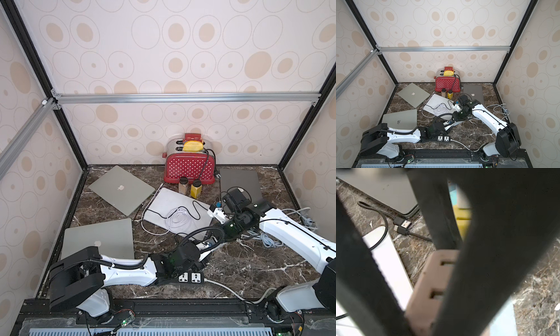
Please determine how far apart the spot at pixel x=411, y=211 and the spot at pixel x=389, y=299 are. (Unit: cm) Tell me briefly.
~28.1 centimetres

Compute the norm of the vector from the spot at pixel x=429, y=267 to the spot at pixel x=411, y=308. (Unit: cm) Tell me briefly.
Best guess: 1.8 centimetres.

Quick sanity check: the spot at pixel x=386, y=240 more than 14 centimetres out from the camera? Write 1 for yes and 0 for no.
1

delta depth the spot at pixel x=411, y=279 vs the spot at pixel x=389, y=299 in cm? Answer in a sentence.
Depth difference is 21.7 centimetres.

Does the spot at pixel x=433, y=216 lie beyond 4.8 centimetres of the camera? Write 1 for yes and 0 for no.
1

